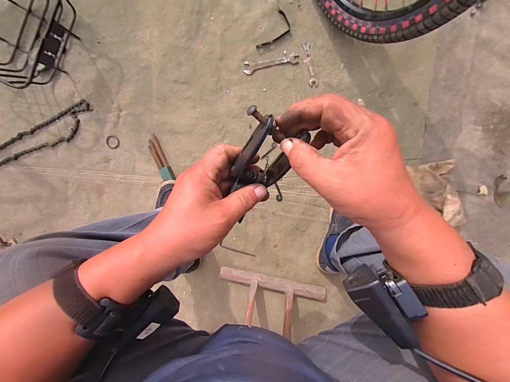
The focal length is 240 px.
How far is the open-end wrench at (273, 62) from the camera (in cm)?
64.9
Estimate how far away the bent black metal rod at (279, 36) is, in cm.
63.1
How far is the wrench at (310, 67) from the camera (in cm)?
65.0
